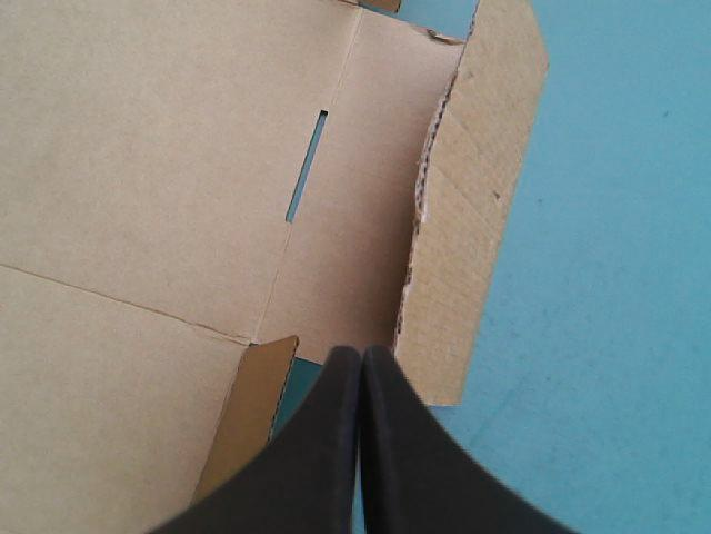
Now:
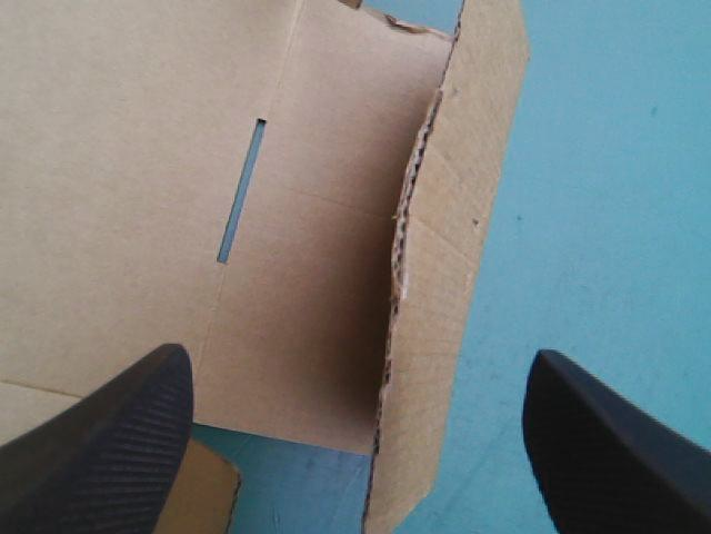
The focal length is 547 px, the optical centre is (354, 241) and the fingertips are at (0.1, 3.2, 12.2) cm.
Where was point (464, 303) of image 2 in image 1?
[487, 262]
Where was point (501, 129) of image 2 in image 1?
[520, 120]
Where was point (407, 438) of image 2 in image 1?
[426, 340]
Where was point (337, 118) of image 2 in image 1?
[384, 111]
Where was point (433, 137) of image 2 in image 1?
[451, 106]
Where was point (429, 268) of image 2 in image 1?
[449, 213]
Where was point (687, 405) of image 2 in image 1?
[696, 377]
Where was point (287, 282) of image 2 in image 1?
[339, 240]
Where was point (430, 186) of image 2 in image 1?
[448, 145]
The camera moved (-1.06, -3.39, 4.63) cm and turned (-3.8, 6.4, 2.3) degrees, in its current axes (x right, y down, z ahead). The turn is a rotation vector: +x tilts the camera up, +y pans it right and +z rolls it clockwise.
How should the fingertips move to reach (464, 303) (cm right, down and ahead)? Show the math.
Match in image 1: (487, 262)
Lens distortion: small
Without the rotation = (487, 262) rotated by (3.8, -6.4, -2.3) degrees = (424, 222)
Shift in y = 222 − 303 = -81 px
Pixels from centre = 222 − 241 = -19 px
Depth = (focal length × move down − pixels from centre × move ahead) / shift = (547 × (-3.39) − (-19) × 4.63) / (-81) = (-1854.33 − (-87.97)) / (-81) = -1766.36 / (-81) = 21.8 cm
Right of the camera = (x − centre x) × depth / focal length = (464 − 354) × 21.8 / 547 = 4.4 cm
Down from the camera = (y − centre y) × depth / focal length = (303 − 241) × 21.8 / 547 = 2.5 cm
Offset = (right, down, depth) − fingertips = (4.4, 2.5, 21.8) − (0.1, 3.2, 12.2) = (4.3, -0.7, 9.6) cm
Between the fingers? no
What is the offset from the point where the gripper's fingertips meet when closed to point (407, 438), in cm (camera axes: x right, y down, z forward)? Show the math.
Match in image 1: (426, 340)
Lens distortion: small
Without the rotation = (426, 340) rotated by (3.8, -6.4, -2.3) degrees = (367, 301)
Shift in y = 301 − 438 = -137 px
Pixels from centre = 301 − 241 = 60 px
Depth = (focal length × move down − pixels from centre × move ahead) / shift = (547 × (-3.39) − 60 × 4.63) / (-137) = (-1854.33 − 277.8) / (-137) = -2132.13 / (-137) = 15.6 cm
Right of the camera = (x − centre x) × depth / focal length = (407 − 354) × 15.6 / 547 = 1.5 cm
Down from the camera = (y − centre y) × depth / focal length = (438 − 241) × 15.6 / 547 = 5.6 cm
Offset = (right, down, depth) − fingertips = (1.5, 5.6, 15.6) − (0.1, 3.2, 12.2) = (1.4, 2.4, 3.4) cm
Between the fingers? no
